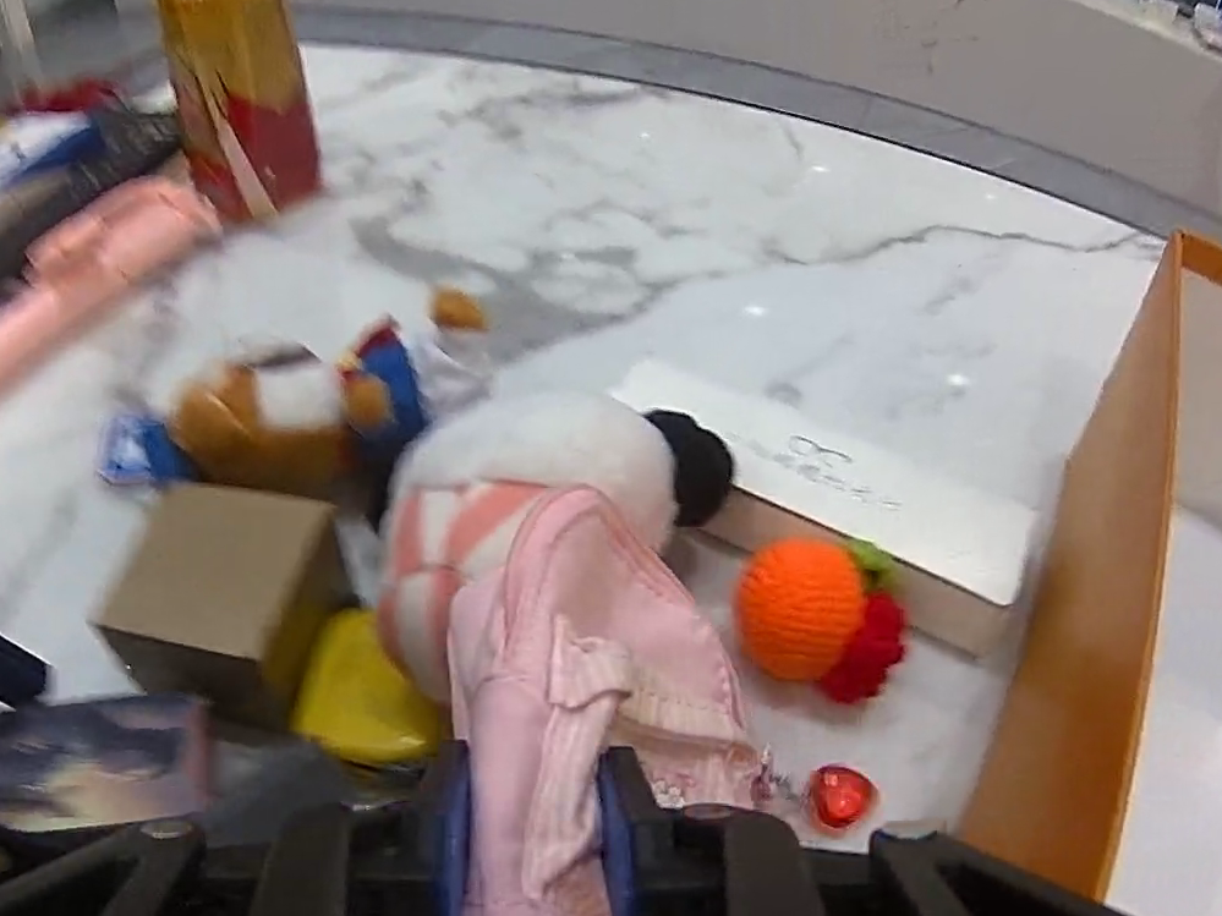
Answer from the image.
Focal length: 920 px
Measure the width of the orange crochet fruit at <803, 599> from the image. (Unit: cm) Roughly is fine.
The orange crochet fruit at <803, 599> is approximately 4 centimetres in width.
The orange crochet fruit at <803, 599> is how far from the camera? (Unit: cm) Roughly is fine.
The depth of the orange crochet fruit at <803, 599> is 25 centimetres.
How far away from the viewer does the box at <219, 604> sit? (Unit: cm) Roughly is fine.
From where the picture was taken, the box at <219, 604> is about 24 centimetres away.
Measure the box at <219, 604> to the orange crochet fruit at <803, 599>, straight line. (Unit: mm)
The distance separating the box at <219, 604> and the orange crochet fruit at <803, 599> is roughly 162 millimetres.
